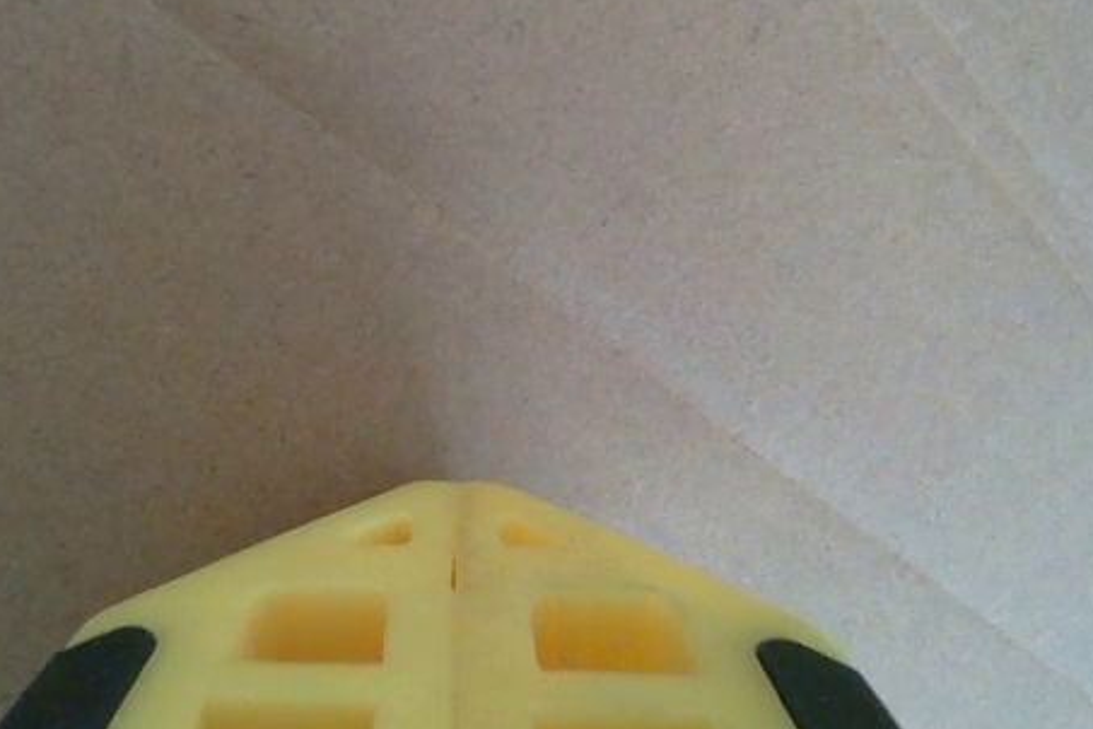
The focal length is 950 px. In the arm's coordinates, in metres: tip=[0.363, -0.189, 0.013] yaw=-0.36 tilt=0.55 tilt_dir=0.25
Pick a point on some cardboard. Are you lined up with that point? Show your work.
Cardboard: pixel (249, 100)
Where the gripper would land: (448, 526)
Error right in the picture ≈ -0.019 m
Error up in the picture ≈ 0.044 m
Picture right, in the arm's axes = (cos(yaw), sin(yaw)) = (cos(-0.36), sin(-0.36)) = (0.936, -0.352)
Picture up, in the arm's axes = (-sin(yaw), cos(yaw)) = (0.352, 0.936)
Move = error right · picture right + error up · picture up = -0.019 · (0.936, -0.352) + 0.044 · (0.352, 0.936) = (-0.002, 0.048) m
Target = tip + move = (0.363, -0.189) + (-0.002, 0.048) = (0.361, -0.141) m
Length of the move = √((-0.002)² + 0.048²) = 0.048 m
Lined up (within 0.02 m)? 0.048 ≥ 0.02, so no
